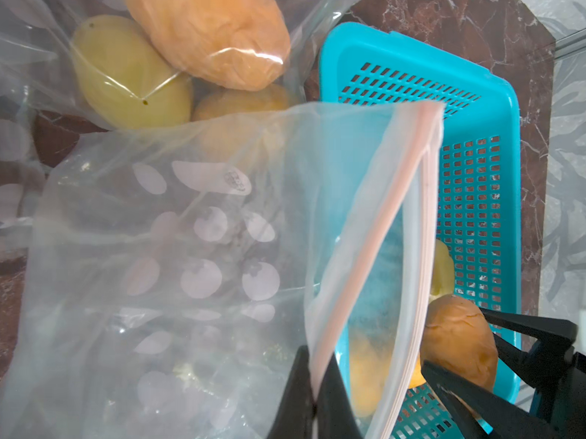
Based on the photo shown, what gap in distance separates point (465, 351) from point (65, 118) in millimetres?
334

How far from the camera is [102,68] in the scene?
5.29 inches

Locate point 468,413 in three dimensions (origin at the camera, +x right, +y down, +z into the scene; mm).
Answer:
(128, 132, 171)

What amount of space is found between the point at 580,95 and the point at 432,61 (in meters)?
0.67

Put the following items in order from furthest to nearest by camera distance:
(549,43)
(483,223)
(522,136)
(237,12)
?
(549,43)
(522,136)
(483,223)
(237,12)

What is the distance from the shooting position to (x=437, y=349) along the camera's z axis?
0.19m

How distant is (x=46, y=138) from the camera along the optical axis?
18.8 cm

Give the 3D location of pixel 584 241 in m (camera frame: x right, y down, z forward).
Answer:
(0.660, 0.046, 0.504)

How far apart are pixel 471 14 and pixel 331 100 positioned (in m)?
0.43

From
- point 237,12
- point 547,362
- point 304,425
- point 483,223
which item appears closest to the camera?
point 304,425

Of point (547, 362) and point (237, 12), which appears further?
point (547, 362)

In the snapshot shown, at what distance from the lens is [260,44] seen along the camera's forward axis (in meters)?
0.14

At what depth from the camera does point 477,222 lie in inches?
11.58

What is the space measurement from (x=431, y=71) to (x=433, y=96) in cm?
4.7

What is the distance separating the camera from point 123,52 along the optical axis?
0.14 m

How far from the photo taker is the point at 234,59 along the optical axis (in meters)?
0.14

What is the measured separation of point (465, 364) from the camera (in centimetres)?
17.8

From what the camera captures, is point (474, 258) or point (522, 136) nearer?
point (474, 258)

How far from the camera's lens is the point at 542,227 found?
520 millimetres

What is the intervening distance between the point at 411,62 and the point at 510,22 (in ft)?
1.55

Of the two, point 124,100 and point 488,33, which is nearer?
point 124,100

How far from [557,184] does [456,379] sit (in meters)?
0.68

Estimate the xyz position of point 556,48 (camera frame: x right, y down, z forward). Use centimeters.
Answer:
(64.8, -39.5, 55.1)
